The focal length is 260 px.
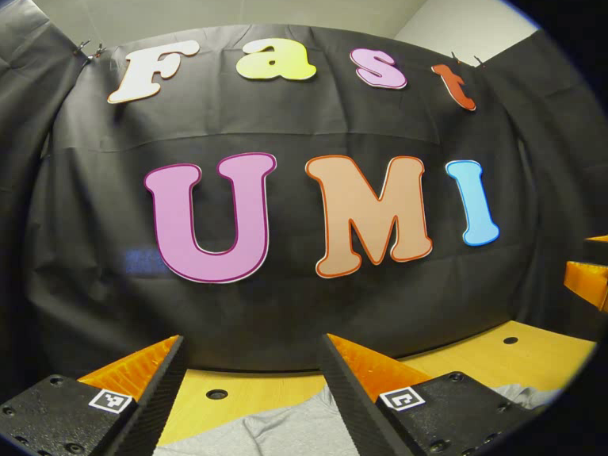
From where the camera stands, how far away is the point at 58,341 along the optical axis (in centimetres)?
37.7

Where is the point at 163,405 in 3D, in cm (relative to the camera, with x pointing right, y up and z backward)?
(-5.5, -9.0, -7.2)

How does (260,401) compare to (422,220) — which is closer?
(260,401)

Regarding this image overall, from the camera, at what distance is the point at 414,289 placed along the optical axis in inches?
24.02

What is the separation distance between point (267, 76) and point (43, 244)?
842mm

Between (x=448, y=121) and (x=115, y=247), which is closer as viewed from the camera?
(x=115, y=247)

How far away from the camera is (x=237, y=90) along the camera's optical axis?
586 mm

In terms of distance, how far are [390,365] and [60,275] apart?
747 millimetres

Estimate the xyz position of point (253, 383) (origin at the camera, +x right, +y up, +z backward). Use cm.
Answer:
(-10.6, -45.1, -52.7)

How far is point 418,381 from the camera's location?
0.085m

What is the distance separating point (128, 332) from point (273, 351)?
0.388m

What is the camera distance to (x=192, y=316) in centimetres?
53.5

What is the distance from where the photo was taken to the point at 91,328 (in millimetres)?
441

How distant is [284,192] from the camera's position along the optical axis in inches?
22.78

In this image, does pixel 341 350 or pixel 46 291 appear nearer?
pixel 341 350

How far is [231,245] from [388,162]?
0.472 meters

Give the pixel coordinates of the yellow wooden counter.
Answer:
(491, 354)

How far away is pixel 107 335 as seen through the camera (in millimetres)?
460
